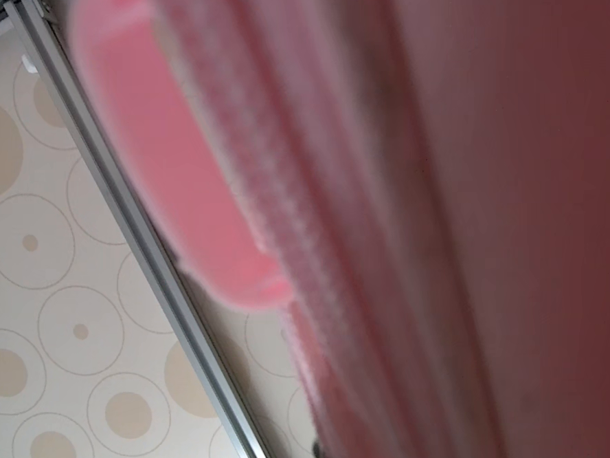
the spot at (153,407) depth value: 56 cm
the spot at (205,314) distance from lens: 55 cm
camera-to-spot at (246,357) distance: 55 cm
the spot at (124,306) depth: 55 cm
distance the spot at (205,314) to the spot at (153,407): 13 cm
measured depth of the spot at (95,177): 51 cm
